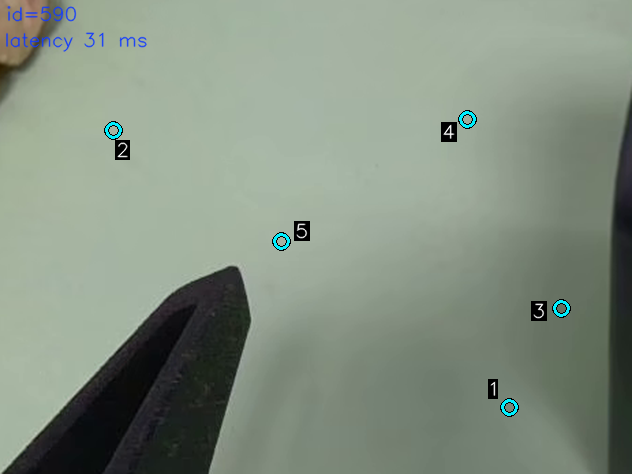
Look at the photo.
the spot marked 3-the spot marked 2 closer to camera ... The spot marked 3.
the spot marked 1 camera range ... 18.3 cm.
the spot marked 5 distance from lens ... 22.3 cm.
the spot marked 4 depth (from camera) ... 22.9 cm.
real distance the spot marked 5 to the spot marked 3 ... 7.0 cm.
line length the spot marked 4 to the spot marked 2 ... 9.5 cm.
